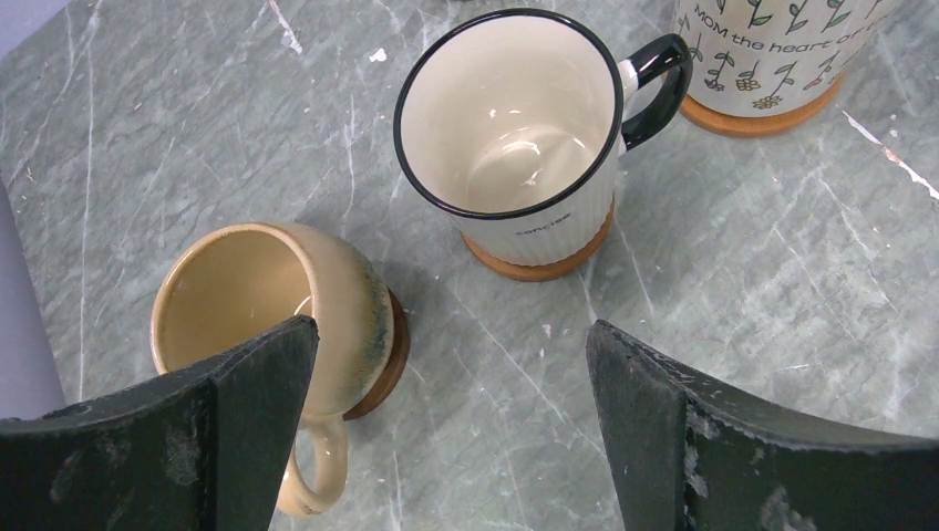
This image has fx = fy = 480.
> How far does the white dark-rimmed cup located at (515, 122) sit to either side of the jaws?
2.8 cm right.
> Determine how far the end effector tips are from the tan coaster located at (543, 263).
10.9 cm.
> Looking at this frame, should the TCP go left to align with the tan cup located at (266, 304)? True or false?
True.
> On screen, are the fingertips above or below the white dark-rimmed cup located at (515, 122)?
Below.
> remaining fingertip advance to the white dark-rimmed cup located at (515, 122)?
12.5 cm.
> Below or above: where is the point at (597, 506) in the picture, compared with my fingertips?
Below.
